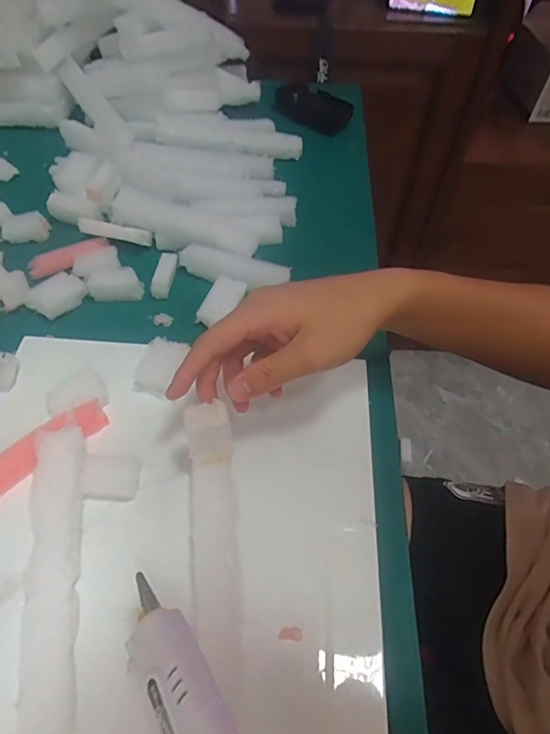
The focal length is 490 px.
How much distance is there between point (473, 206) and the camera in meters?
1.059

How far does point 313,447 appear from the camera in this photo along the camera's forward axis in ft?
1.242

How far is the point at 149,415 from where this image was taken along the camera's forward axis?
0.384m

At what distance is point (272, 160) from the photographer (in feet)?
1.941

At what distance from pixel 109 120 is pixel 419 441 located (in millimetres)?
997

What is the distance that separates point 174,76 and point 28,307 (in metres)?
0.355

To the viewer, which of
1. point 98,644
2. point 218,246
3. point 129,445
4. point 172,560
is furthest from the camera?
point 218,246

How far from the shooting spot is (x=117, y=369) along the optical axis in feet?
1.339

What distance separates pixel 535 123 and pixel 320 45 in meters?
0.562

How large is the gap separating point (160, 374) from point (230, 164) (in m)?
0.307

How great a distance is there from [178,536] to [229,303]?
0.703 ft

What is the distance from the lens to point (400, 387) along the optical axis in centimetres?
128.2

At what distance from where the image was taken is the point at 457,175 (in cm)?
98.8

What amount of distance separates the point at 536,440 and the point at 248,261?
109.6cm

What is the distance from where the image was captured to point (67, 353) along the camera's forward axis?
1.357 ft

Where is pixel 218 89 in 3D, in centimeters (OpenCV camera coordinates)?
(-7.4, -36.1, 63.7)

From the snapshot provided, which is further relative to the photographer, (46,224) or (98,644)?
(46,224)

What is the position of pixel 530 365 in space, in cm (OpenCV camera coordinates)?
(20.3, -0.1, 39.0)

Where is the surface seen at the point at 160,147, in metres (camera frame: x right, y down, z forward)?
(-0.133, -0.255, 0.569)

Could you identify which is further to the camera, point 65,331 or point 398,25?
point 398,25

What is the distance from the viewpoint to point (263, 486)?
0.359 meters

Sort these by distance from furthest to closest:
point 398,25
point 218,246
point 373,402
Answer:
1. point 398,25
2. point 218,246
3. point 373,402

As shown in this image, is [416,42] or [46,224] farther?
[416,42]
